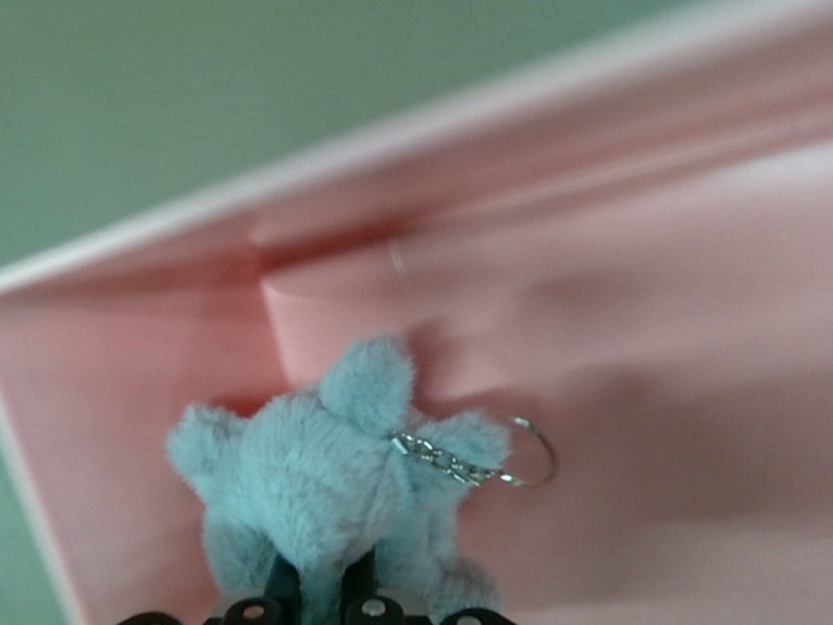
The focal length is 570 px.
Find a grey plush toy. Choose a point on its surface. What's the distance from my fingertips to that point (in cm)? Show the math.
Where the fingertips would meet: at (327, 563), depth ≈ 16.4 cm
Grey plush toy: at (307, 482), depth ≈ 13.8 cm
Ahead = object depth − fingertip depth = 13.8 − 16.4 = -2.6 cm
Right of the fingertips ≈ -0.3 cm
Down from the fingertips ≈ -2.9 cm
Distance = √(ahead² + right² + down²) = √((-2.6)² + (-0.3)² + (-2.9)²) = 3.9 cm
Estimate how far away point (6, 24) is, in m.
0.24
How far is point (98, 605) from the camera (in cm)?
15.4
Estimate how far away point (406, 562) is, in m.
0.14
